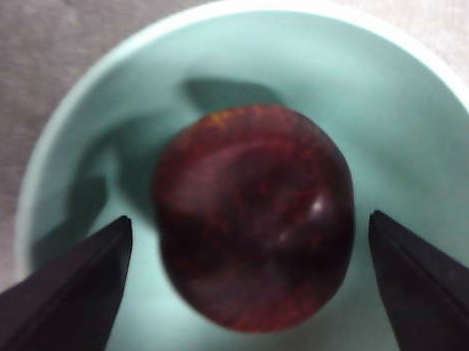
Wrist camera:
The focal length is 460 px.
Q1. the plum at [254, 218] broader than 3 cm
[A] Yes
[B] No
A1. A

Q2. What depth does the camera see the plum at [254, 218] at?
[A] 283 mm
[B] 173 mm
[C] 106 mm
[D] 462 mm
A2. C

